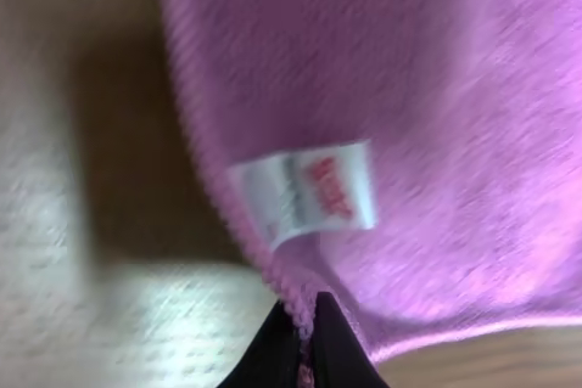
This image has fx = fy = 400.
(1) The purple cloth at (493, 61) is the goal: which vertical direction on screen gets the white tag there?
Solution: up
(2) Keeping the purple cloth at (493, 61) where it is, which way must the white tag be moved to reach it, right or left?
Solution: right
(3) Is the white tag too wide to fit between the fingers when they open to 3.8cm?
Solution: no
